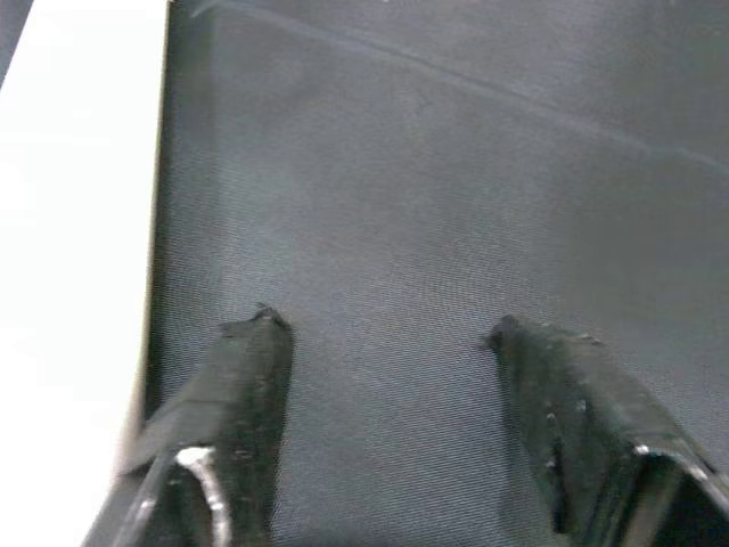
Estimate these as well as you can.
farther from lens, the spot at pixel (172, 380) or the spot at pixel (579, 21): spot at pixel (579, 21)
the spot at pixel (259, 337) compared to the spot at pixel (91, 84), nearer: spot at pixel (259, 337)
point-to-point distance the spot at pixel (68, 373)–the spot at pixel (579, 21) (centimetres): 20.2
